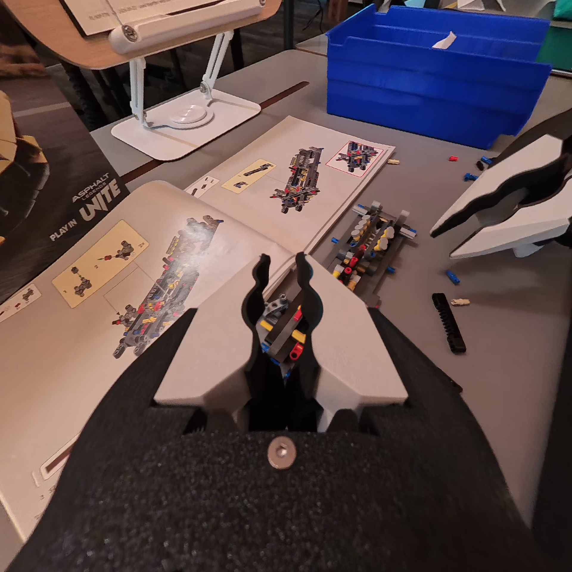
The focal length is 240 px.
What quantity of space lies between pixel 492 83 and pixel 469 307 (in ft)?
0.976

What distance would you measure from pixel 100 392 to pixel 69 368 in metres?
0.036

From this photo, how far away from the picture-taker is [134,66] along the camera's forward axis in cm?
30.3

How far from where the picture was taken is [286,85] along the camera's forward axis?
49.8cm

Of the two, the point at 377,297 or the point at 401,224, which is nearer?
the point at 377,297

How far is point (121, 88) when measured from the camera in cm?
150.4

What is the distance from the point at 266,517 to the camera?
1.63 inches

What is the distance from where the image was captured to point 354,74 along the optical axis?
363 mm

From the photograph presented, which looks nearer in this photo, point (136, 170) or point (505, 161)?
point (505, 161)

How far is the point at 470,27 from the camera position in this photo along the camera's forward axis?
402 mm

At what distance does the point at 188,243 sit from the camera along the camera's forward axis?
247mm

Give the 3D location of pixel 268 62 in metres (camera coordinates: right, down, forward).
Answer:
(-0.042, -0.533, 0.572)

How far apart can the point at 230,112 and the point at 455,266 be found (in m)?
0.439

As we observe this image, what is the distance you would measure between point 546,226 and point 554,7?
4.480ft

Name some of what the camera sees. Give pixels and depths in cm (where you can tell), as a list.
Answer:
- blue pin (452, 276): 23.5 cm
- small tan pin (460, 301): 22.0 cm
- white stand (185, 124): 40.0 cm
- lego chassis (368, 247)
- open instruction booklet (216, 216): 25.7 cm
- grey bench (501, 387): 18.5 cm

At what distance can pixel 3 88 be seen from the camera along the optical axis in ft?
0.608

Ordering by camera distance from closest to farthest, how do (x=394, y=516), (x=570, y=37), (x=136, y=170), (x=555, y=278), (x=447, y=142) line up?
(x=394, y=516) < (x=555, y=278) < (x=136, y=170) < (x=447, y=142) < (x=570, y=37)

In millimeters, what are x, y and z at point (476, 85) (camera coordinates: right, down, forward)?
(245, -258, 309)
